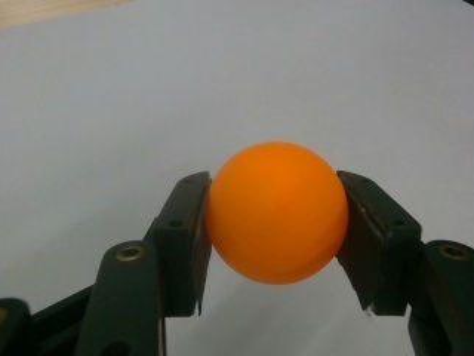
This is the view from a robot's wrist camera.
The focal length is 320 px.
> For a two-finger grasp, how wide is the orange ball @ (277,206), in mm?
My estimate is 35 millimetres.
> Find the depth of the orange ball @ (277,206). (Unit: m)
0.068 metres or so.
